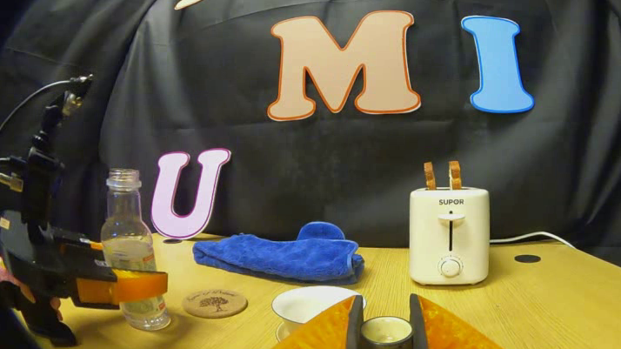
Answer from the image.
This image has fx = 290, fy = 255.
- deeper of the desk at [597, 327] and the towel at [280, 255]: The towel
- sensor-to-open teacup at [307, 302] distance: 27.0 centimeters
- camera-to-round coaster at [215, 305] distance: 33.9 centimeters
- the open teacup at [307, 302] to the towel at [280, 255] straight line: 23.9 centimeters
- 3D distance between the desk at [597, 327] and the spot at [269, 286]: 46.6 centimeters
